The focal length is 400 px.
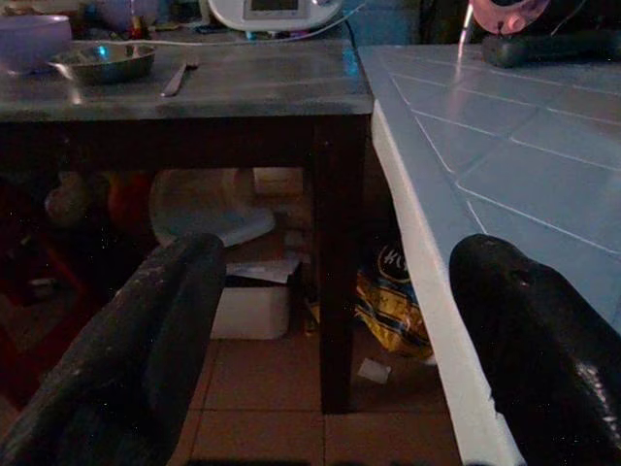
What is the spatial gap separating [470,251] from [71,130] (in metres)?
0.482

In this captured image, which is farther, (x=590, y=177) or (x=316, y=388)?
(x=316, y=388)

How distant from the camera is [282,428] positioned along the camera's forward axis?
822 mm

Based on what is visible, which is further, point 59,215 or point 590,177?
point 59,215

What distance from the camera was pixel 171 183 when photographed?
1.033 m

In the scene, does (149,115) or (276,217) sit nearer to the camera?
(149,115)

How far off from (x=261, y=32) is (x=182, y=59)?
0.197 meters

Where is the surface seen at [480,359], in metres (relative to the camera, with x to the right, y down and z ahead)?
(0.036, 0.027, 0.086)

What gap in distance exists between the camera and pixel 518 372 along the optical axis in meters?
0.071

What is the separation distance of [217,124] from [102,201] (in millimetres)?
782

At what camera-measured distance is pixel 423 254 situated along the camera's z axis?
0.215 meters

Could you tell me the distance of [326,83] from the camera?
0.474m

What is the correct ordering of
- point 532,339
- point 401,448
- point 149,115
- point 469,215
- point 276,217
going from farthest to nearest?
1. point 276,217
2. point 401,448
3. point 149,115
4. point 469,215
5. point 532,339

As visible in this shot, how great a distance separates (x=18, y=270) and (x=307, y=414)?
83.2cm

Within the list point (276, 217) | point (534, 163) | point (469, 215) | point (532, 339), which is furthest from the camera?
point (276, 217)

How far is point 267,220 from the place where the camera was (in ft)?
3.077

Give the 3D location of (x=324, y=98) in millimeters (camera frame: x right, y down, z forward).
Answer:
(11, -149, 427)

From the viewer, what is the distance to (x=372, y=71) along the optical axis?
54.2 cm

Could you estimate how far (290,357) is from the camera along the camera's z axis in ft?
3.088

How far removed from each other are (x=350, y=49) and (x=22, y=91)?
470mm

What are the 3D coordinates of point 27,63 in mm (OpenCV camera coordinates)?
(-392, -236, 533)

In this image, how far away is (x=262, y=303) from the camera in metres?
0.913

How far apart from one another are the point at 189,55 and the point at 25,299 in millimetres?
858
